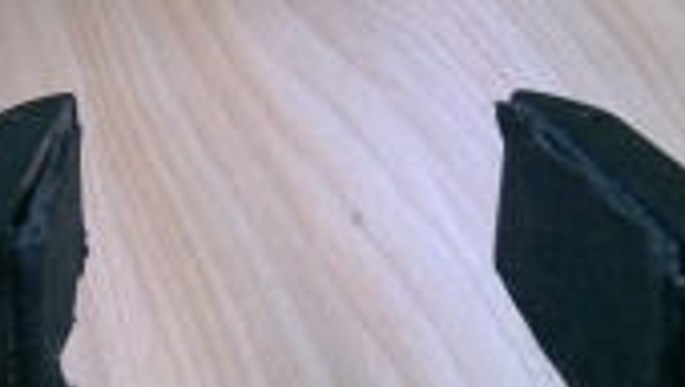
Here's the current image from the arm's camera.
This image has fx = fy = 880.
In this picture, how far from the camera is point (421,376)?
222 mm, roughly.

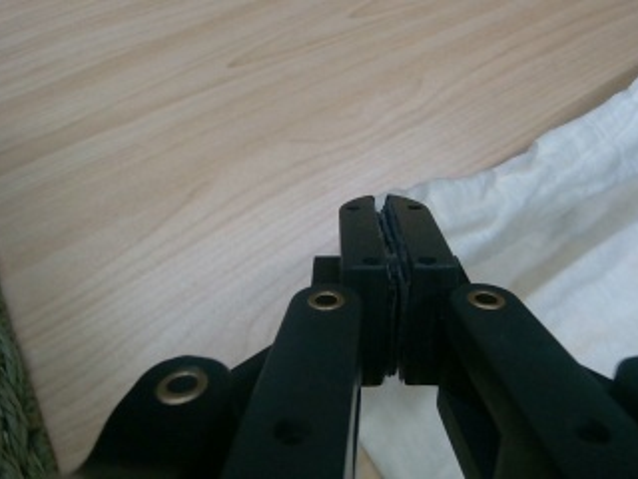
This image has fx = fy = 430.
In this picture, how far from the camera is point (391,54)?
234 mm, roughly.

